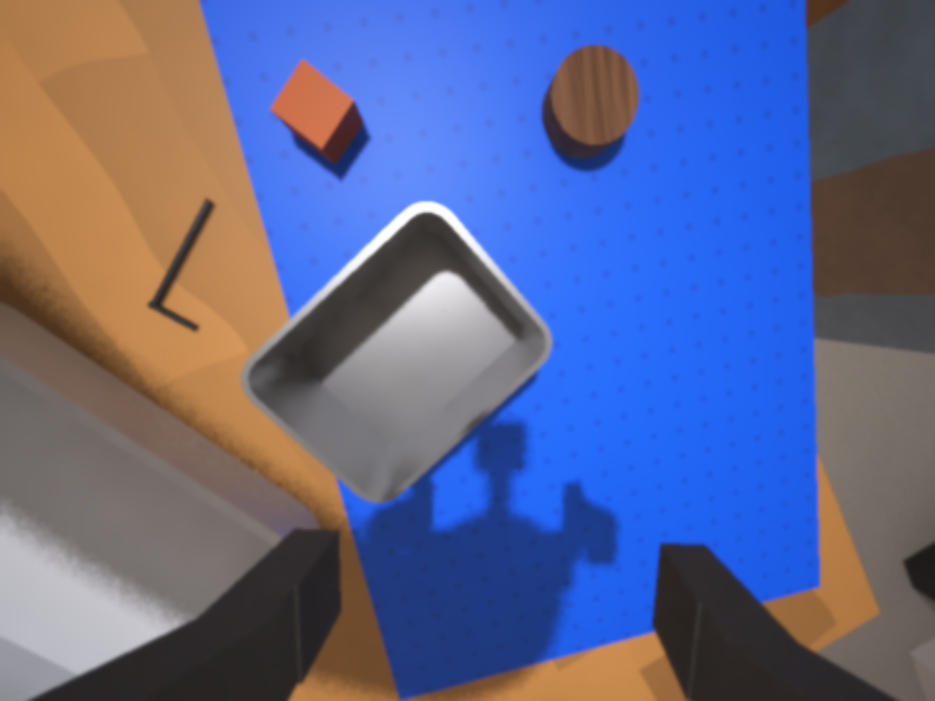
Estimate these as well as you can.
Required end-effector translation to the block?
left by 3.1 inches, up by 5.7 inches and forward by 4.4 inches
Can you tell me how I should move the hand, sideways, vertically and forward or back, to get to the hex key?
left by 6.3 inches, up by 3.2 inches and forward by 4.9 inches
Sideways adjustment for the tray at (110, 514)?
left by 8.3 inches
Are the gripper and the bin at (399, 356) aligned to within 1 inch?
no
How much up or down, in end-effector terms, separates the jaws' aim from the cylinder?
up by 6.2 inches
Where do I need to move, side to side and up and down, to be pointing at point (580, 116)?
right by 1.4 inches and up by 5.9 inches
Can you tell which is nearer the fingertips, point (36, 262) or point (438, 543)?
point (438, 543)
